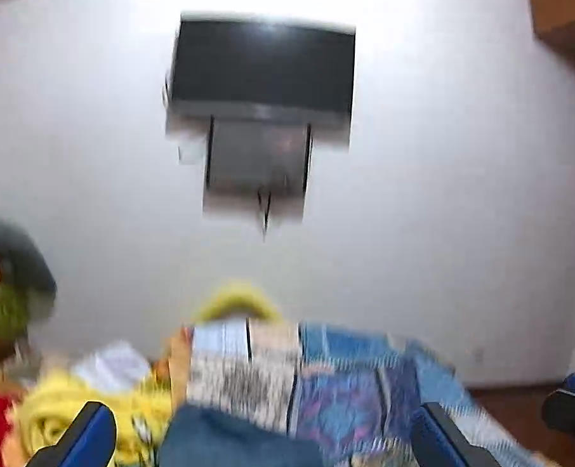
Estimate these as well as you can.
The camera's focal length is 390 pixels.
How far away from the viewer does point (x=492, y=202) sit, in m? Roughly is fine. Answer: 1.69 metres
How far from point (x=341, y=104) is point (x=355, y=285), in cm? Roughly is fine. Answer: 76 centimetres
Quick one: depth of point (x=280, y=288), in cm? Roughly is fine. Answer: 164 centimetres
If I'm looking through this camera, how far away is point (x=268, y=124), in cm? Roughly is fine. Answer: 147 centimetres
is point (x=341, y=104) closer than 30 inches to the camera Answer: No
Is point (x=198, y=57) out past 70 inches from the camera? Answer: No
